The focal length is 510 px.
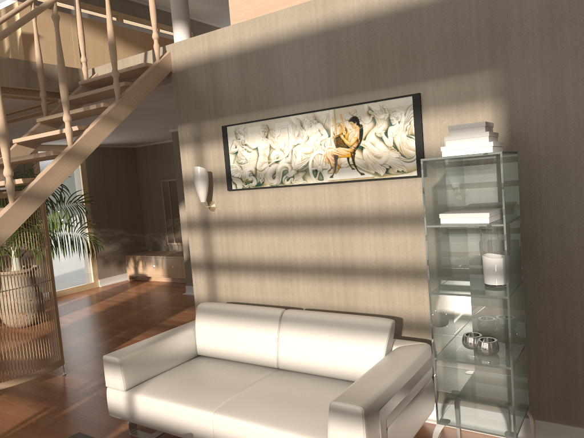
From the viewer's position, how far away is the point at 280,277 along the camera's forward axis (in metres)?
3.67

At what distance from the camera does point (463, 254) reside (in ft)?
8.69

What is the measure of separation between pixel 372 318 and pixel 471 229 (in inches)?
28.9

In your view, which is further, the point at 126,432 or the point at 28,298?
the point at 28,298

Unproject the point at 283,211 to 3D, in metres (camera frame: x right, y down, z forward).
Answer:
(-0.06, -0.05, 3.59)

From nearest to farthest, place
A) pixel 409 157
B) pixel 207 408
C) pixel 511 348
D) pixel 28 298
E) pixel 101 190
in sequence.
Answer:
pixel 511 348 → pixel 207 408 → pixel 409 157 → pixel 28 298 → pixel 101 190

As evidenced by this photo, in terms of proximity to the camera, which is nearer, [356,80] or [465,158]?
[465,158]

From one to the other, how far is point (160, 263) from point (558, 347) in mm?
6804

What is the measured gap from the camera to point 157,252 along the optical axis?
893 centimetres

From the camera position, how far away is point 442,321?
2548 mm

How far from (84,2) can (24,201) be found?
6806 millimetres

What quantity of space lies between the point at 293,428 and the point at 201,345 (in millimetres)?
1264

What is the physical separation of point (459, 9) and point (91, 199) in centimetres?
724

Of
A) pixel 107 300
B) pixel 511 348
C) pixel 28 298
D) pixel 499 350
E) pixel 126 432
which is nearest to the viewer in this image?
pixel 511 348

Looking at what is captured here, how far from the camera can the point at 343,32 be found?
10.5 ft

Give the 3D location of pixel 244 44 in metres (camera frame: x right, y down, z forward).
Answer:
(-0.34, -1.25, 3.62)

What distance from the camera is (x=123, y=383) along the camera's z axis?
119 inches

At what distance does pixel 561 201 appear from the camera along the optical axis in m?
2.62

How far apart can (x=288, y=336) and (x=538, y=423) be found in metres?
1.47

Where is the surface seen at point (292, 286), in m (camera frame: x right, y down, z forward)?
(0.01, 0.48, 3.62)

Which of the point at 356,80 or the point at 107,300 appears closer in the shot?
the point at 356,80

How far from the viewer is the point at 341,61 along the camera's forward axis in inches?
127

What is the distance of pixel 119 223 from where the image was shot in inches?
354
